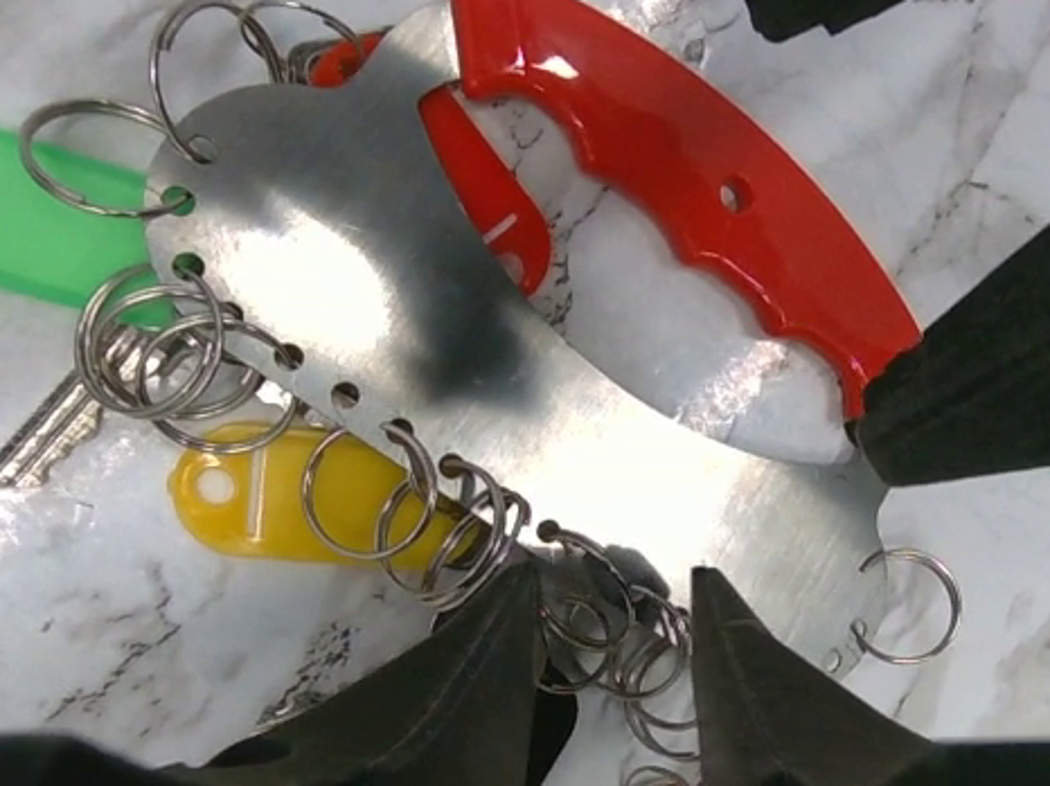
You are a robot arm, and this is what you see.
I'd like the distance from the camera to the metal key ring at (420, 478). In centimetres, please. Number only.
14.4

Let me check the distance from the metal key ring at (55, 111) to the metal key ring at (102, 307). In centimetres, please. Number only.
2.9

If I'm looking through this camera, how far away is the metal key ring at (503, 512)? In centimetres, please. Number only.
15.1

